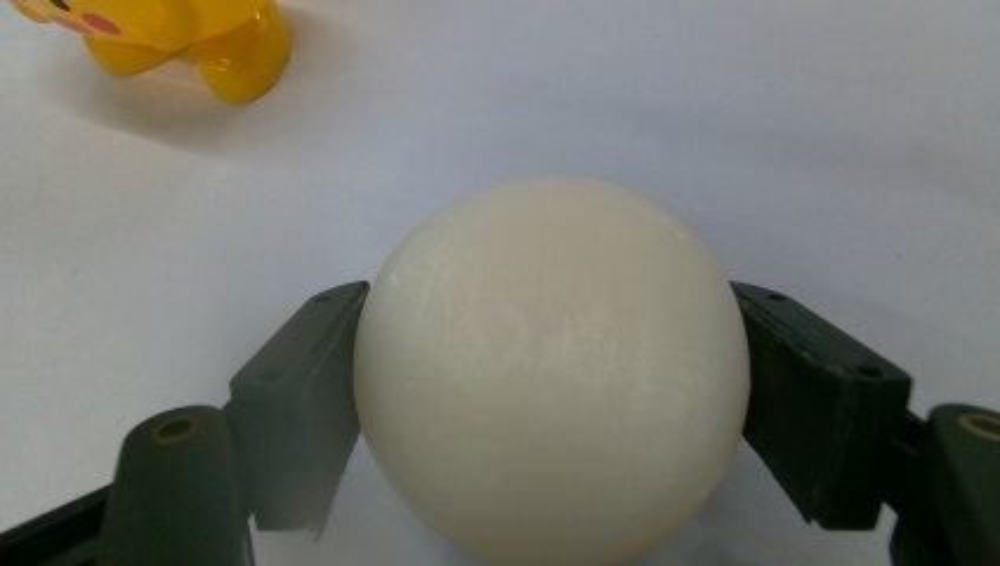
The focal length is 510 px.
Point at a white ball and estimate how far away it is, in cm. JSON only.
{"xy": [553, 369], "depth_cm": 7.0}
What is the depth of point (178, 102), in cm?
20.1
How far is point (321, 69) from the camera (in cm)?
19.7
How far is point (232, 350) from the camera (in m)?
0.151
